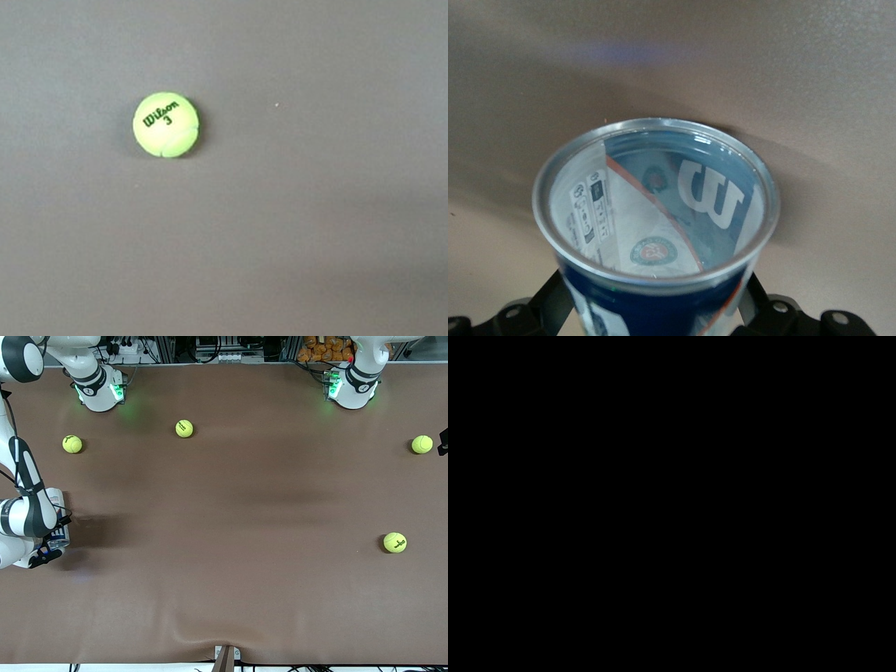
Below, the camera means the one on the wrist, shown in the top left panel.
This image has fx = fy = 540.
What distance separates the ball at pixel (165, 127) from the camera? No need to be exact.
roughly 22 inches
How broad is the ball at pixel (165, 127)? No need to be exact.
roughly 3 inches
